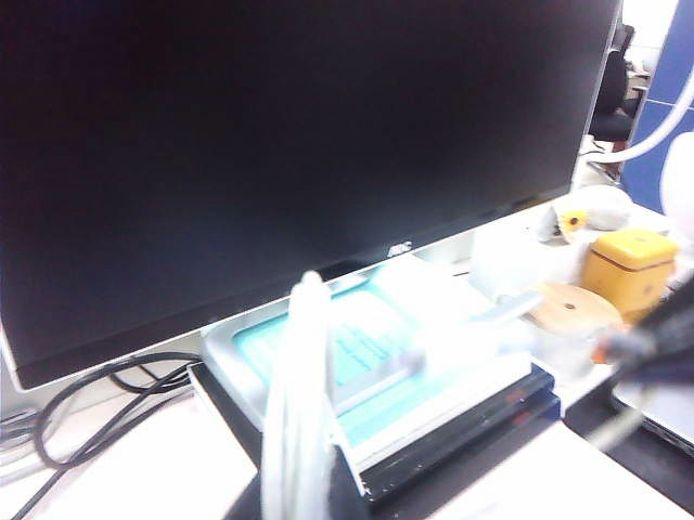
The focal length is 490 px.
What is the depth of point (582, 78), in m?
0.460
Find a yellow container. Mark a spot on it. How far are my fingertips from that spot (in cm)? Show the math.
Where the fingertips would meet: pixel (308, 458), depth ~ 9.5 cm
Yellow container: pixel (630, 264), depth ~ 54.1 cm
Ahead = object depth - fingertip depth = 54.1 - 9.5 = 44.6 cm
Right of the fingertips ~ 30.9 cm
Down from the fingertips ~ -3.4 cm
Straight-line distance = sqrt(ahead**2 + right**2 + down**2) = sqrt(44.6**2 + 30.9**2 + (-3.4)**2) = 54.4 cm
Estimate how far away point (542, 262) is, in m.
0.566
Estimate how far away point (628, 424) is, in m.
0.488
